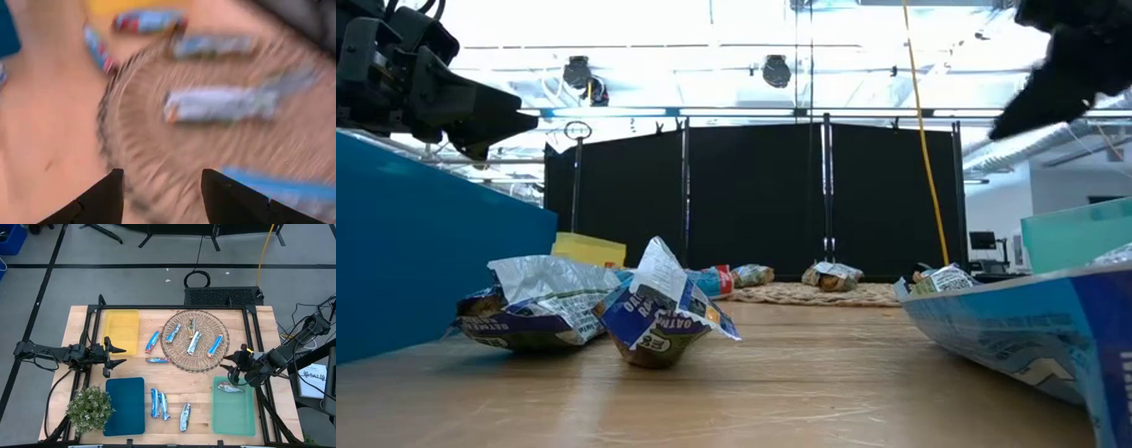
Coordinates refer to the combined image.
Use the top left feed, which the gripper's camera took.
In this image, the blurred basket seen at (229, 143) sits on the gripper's right.
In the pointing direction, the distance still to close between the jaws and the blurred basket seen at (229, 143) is 17.4 cm.
